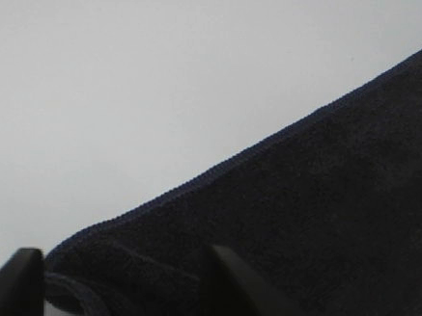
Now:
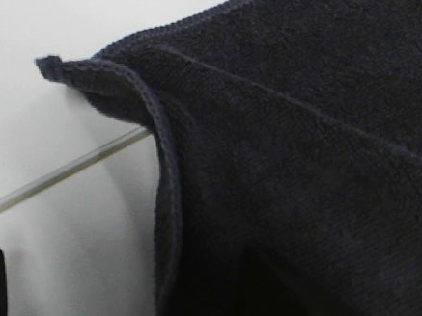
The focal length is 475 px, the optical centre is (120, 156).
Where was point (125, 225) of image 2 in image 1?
out of view
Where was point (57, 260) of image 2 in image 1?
out of view
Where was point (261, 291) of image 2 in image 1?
on the gripper
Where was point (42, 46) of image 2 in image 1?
[4, 249]
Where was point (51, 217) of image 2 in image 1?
out of view
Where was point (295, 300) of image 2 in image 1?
on the gripper
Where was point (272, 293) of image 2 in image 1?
on the gripper
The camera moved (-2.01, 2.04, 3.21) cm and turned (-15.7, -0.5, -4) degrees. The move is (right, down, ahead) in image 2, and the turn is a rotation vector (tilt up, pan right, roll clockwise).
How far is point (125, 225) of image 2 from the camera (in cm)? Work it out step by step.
Same point in image 1: out of view, so can't triangulate
Depth by eye ≈ 14.4 cm
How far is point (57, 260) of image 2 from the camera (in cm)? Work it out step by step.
Same point in image 1: out of view, so can't triangulate
Depth by eye ≈ 14.1 cm
